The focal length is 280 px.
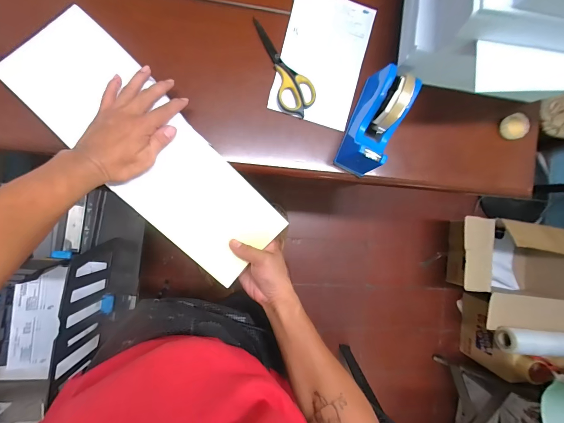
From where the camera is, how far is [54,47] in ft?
1.244

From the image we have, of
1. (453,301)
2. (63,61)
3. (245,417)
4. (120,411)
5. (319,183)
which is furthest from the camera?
(453,301)

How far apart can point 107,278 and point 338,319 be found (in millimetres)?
966

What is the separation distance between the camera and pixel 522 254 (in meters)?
1.485

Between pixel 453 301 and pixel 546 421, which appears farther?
pixel 453 301

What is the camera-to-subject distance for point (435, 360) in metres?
1.390

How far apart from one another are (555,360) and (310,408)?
4.901 ft

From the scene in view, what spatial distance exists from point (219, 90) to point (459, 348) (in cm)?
158.7

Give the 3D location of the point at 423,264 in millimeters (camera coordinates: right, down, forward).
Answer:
(693, 259, 1384)

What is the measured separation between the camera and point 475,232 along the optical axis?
1086 millimetres

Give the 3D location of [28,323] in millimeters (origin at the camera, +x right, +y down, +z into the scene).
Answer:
(-669, 295, 741)

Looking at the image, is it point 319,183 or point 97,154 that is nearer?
point 97,154

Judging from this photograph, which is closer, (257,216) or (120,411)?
(120,411)

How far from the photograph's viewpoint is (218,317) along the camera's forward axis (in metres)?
0.437

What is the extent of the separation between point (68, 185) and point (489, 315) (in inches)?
58.02

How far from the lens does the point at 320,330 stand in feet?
4.365

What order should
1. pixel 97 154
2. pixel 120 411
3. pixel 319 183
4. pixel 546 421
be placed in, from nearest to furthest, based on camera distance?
1. pixel 120 411
2. pixel 97 154
3. pixel 546 421
4. pixel 319 183

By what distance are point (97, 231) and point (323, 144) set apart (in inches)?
27.35

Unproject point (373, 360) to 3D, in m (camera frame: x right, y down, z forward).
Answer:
(0.492, 0.807, 1.522)

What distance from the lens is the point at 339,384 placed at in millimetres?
365

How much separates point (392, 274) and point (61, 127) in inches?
56.81

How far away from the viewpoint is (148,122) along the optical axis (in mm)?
372

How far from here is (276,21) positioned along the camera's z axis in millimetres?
479
